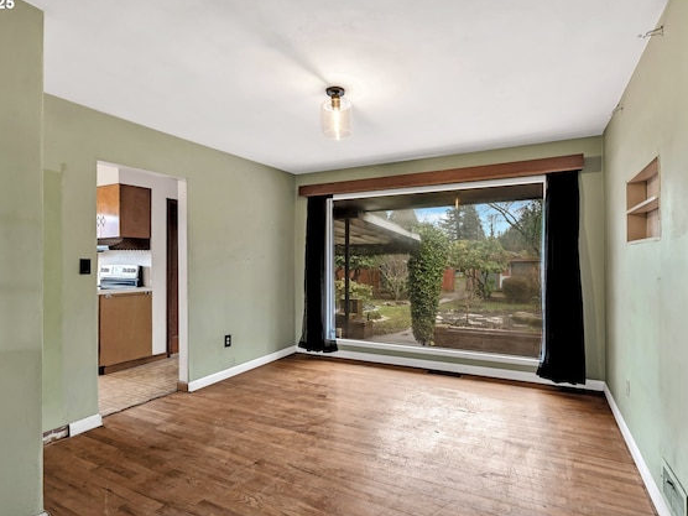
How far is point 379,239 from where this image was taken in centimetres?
477

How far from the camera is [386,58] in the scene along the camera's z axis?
2.15 meters

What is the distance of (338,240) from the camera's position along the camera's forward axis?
5007mm

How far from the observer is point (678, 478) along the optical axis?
1.59 metres

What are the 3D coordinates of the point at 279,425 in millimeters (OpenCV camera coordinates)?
(-490, 1267, 2900)

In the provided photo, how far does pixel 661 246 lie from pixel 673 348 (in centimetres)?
49

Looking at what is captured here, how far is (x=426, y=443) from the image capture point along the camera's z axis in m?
2.58

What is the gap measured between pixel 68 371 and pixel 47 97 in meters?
1.90

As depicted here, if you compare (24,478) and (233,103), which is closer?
(24,478)

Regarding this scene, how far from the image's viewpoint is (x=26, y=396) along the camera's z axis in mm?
1779

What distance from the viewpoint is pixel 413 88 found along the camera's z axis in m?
2.52

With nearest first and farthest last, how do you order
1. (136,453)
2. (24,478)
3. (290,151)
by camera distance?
1. (24,478)
2. (136,453)
3. (290,151)

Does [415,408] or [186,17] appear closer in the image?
[186,17]

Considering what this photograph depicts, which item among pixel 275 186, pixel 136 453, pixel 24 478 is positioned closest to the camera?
pixel 24 478

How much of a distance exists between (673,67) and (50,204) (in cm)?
362

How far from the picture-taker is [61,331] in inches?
107

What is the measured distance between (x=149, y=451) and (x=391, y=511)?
5.40 ft

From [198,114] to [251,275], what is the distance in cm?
194

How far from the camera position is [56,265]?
2.68 metres

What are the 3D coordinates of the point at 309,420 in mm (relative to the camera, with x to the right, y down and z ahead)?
(-263, 1268, 2983)

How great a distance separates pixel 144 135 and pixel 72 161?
26.1 inches

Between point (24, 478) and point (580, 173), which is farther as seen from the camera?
point (580, 173)

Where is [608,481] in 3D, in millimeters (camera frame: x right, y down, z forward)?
(1482, 1255, 2092)
